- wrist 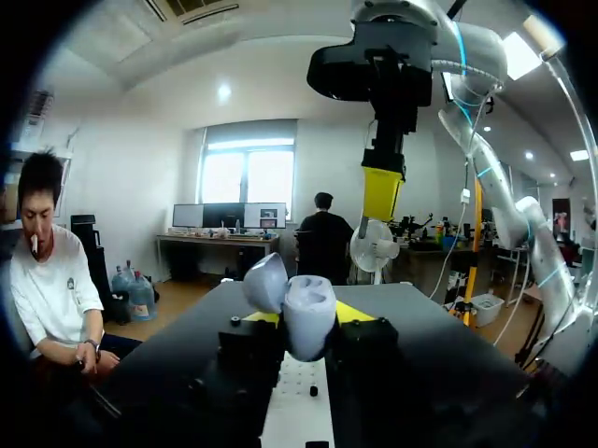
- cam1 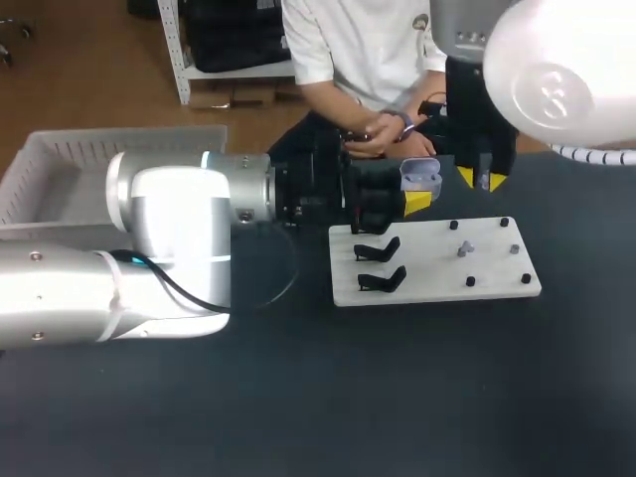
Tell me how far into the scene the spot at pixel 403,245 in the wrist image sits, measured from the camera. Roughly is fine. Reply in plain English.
Judging by eye, the spot at pixel 403,245 in the wrist image is 1.6 m from the camera.

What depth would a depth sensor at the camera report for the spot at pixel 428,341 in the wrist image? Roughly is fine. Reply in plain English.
Measured from the camera, the spot at pixel 428,341 in the wrist image is 0.3 m away.

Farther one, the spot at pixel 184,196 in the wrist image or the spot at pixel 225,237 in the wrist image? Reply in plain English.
Between the spot at pixel 184,196 in the wrist image and the spot at pixel 225,237 in the wrist image, the more distant from the lens is the spot at pixel 184,196 in the wrist image.

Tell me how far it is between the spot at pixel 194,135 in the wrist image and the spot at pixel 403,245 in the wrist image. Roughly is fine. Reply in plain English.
From the spot at pixel 194,135 in the wrist image to the spot at pixel 403,245 in the wrist image it is 3.6 m.

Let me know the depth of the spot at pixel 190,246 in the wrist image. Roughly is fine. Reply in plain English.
The range from the camera to the spot at pixel 190,246 in the wrist image is 2.7 m.

